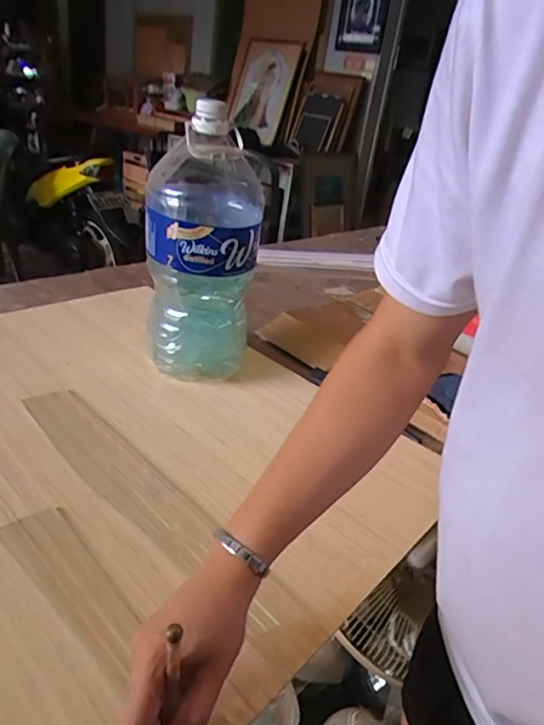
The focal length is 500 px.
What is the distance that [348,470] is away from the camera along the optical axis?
0.431 metres

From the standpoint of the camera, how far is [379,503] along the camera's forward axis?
627 millimetres

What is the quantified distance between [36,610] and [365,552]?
1.114 feet

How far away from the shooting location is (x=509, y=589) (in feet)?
0.922

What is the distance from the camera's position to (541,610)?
0.256 m

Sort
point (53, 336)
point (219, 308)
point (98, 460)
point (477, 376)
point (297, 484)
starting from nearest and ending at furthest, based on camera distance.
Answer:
point (477, 376) → point (297, 484) → point (98, 460) → point (219, 308) → point (53, 336)

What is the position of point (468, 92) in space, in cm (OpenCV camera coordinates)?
(9.8, -13.5, 25.3)

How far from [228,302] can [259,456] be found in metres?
0.244

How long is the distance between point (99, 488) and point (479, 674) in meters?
0.446

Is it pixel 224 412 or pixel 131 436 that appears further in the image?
pixel 224 412

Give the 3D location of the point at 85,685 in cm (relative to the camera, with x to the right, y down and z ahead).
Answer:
(-15.4, 26.6, 41.3)

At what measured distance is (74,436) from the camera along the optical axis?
0.674 meters

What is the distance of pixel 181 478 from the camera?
0.649 meters

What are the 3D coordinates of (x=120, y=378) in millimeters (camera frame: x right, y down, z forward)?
(-243, 26, 811)

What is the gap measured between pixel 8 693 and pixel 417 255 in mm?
460

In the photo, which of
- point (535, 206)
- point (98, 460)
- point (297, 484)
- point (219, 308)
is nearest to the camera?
point (535, 206)

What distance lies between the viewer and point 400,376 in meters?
0.420

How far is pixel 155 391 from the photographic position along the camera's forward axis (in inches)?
31.12

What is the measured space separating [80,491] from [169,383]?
25.2 cm

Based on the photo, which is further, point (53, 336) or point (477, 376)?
point (53, 336)

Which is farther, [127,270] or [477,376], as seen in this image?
[127,270]

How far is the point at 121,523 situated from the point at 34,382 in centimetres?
31.0

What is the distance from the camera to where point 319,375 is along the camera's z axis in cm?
86.5
